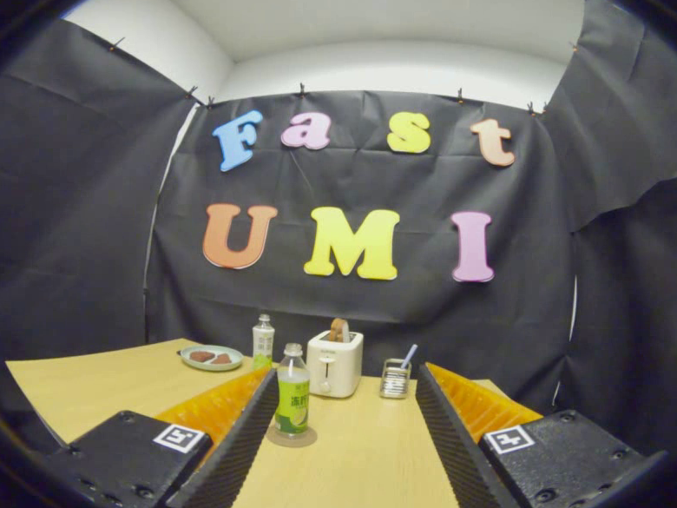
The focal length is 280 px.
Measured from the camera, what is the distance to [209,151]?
3.925ft

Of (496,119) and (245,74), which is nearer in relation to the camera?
(496,119)

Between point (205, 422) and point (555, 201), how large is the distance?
120.1cm

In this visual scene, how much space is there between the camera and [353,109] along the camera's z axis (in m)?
1.138

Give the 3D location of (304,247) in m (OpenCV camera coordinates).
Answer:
(-0.126, -0.026, 1.022)

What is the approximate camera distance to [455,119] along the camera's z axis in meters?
1.040

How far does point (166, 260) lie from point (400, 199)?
101.5cm

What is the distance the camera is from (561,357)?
0.699 metres

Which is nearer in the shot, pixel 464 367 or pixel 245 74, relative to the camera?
pixel 464 367

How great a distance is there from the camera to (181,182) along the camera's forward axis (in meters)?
1.148

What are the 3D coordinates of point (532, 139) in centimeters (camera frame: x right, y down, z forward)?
(83.5, -58.3, 89.7)

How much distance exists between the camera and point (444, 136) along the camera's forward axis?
1.028m

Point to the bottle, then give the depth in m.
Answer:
(292,392), 0.403 m

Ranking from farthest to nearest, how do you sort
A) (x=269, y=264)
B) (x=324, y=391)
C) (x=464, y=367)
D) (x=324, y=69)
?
(x=324, y=69) > (x=269, y=264) > (x=464, y=367) > (x=324, y=391)

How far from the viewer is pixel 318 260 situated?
3.292 ft

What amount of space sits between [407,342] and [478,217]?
0.572 m

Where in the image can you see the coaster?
(296, 442)

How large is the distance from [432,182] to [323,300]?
0.650 metres

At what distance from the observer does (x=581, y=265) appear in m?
0.708
